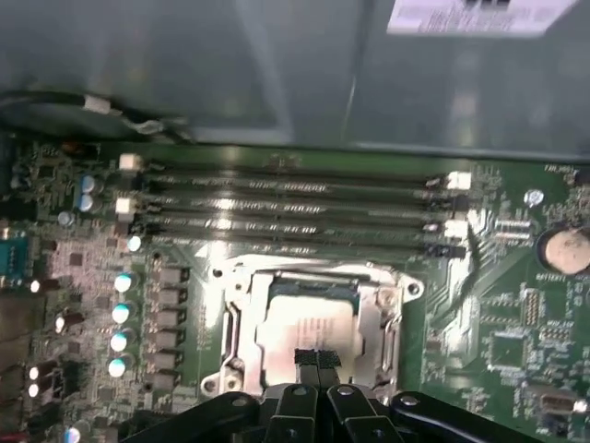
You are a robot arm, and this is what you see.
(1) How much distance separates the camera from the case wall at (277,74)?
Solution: approximately 10.3 centimeters
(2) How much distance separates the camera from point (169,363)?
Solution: approximately 17.7 centimeters
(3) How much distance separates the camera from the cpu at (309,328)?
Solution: approximately 17.0 centimeters
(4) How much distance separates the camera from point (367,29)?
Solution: approximately 7.5 centimeters
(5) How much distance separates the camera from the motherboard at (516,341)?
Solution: approximately 17.0 centimeters
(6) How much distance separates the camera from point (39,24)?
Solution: approximately 8.6 centimeters
